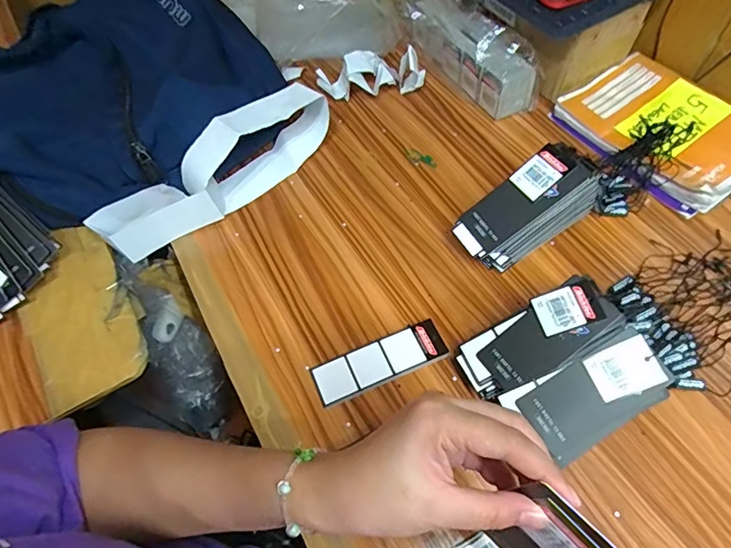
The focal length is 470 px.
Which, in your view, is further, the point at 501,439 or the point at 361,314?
the point at 361,314

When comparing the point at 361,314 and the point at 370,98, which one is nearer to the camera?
the point at 361,314

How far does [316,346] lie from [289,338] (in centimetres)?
2.6

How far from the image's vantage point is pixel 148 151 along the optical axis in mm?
491

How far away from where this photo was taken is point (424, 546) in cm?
34.4

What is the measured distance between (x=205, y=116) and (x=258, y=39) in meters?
0.224

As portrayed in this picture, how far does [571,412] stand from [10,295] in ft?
1.701

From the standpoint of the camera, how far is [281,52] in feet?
2.088

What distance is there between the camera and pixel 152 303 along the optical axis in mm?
545

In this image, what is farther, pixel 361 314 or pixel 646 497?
pixel 361 314

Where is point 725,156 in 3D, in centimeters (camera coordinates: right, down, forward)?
(38.8, -12.6, 50.2)

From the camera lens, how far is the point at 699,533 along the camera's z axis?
33.8 centimetres

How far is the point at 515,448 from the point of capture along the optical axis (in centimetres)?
21.7

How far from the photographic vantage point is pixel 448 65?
2.022ft

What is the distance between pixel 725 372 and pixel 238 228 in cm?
48.3

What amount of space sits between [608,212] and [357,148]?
0.944 ft

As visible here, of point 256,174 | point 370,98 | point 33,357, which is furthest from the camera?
point 370,98

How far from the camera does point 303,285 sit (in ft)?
1.551

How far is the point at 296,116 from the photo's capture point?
581mm

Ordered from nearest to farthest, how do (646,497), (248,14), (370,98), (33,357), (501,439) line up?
(501,439) → (646,497) → (33,357) → (370,98) → (248,14)

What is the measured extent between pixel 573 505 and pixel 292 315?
301mm

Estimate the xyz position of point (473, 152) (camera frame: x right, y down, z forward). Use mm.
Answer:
(131, -147, 570)

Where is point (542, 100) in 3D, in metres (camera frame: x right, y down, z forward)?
(0.222, -0.217, 0.588)
